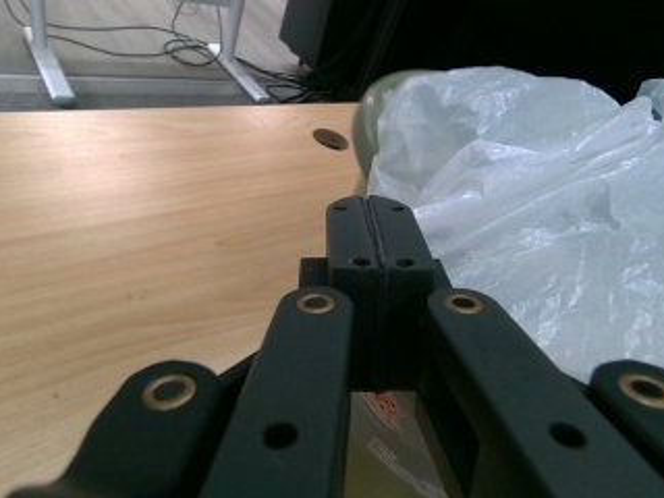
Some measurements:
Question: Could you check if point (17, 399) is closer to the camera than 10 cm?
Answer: no

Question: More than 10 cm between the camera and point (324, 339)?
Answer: no

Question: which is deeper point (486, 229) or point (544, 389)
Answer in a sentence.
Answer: Point (486, 229) is further.

